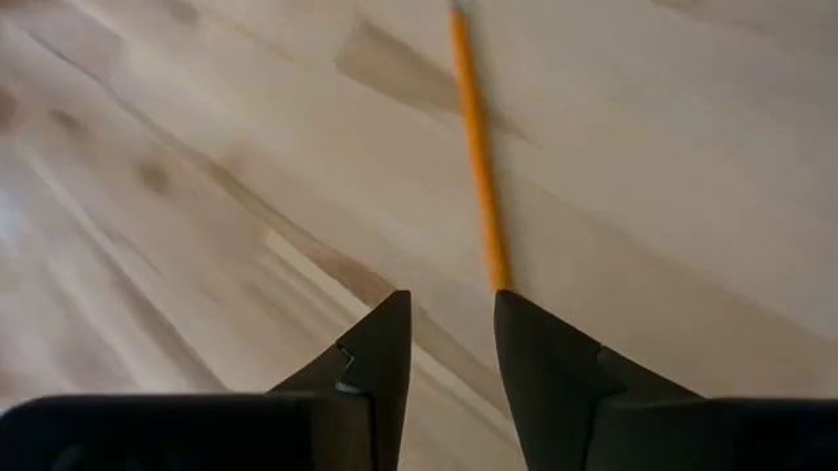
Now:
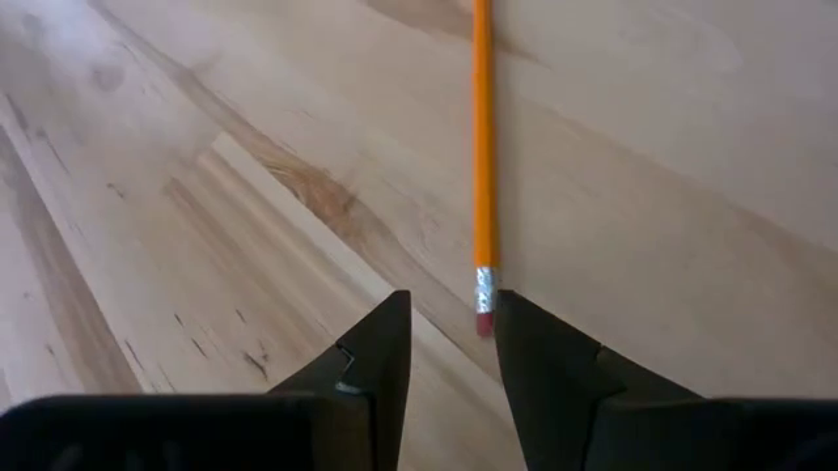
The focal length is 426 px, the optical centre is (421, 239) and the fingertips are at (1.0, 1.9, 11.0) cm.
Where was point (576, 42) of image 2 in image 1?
[560, 113]
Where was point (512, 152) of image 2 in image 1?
[516, 235]
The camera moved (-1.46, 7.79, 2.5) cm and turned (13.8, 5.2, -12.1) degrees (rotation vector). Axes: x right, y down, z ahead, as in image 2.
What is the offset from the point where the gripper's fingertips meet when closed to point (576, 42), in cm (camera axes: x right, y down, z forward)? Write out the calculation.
In image 1: (560, 113)
Lens distortion: small
Without the rotation = (560, 113) rotated by (-13.8, -5.2, 12.1) degrees = (526, 246)
Disparity in y = 246 - 42 = 204 px
Pixels from centre = 246 - 239 = 7 px
Depth = (focal length · move down - pixels from centre · move ahead) / disparity = (426 · 7.79 - 7 · 2.5) / 204 = (3318.54 - 17.5) / 204 = 3301.04 / 204 = 16.2 cm
Right of the camera ≈ 6.0 cm
Down from the camera ≈ -7.6 cm
From the fingertips = (right, down, depth) - fingertips = (6.0, -7.6, 16.2) - (1.0, 1.9, 11.0) = (5.0, -9.5, 5.2) cm
If I closed now, would that point be between the fingertips? no
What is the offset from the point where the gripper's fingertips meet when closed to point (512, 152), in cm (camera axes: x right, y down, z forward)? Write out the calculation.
In image 1: (516, 235)
Lens distortion: small
Without the rotation = (516, 235) rotated by (-13.8, -5.2, 12.1) degrees = (466, 354)
Disparity in y = 354 - 152 = 202 px
Pixels from centre = 354 - 239 = 115 px
Depth = (focal length · move down - pixels from centre · move ahead) / disparity = (426 · 7.79 - 115 · 2.5) / 202 = (3318.54 - 287.5) / 202 = 3031.04 / 202 = 15.0 cm
Right of the camera = (x - centre x) · depth / focal length = (512 - 421) · 15.0 / 426 = 3.2 cm
Down from the camera = (y - centre y) · depth / focal length = (152 - 239) · 15.0 / 426 = -3.1 cm
From the fingertips = (right, down, depth) - fingertips = (3.2, -3.1, 15.0) - (1.0, 1.9, 11.0) = (2.2, -5.0, 4.0) cm
If I closed now, would that point be between the fingertips? no
